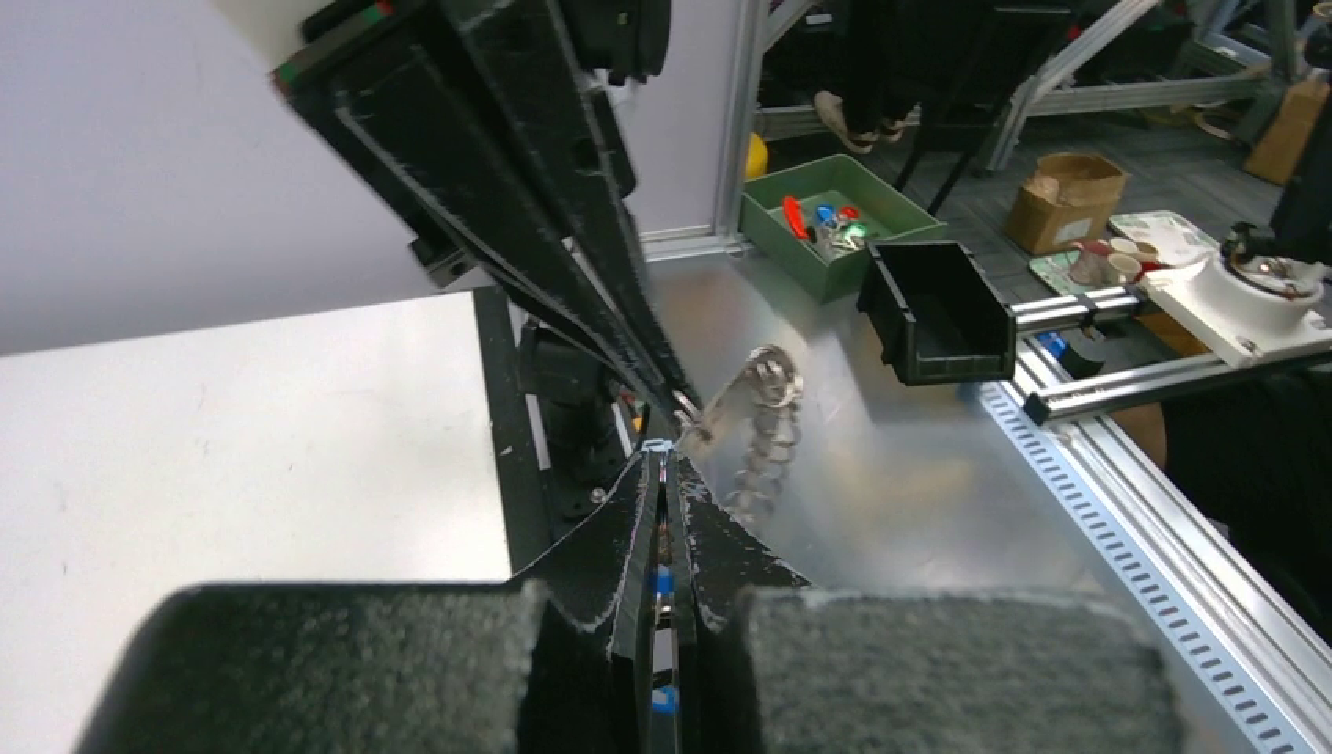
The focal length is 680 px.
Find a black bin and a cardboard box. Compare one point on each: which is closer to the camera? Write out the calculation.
Black bin: at (946, 325), depth ≈ 80.1 cm
Cardboard box: at (1070, 192), depth ≈ 243.8 cm
Compare the depths: 80.1 < 243.8
Closer: black bin
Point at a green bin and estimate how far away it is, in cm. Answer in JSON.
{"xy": [834, 181], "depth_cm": 98.5}
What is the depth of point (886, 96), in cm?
237.9
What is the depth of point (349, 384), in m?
0.692
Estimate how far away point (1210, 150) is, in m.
3.413
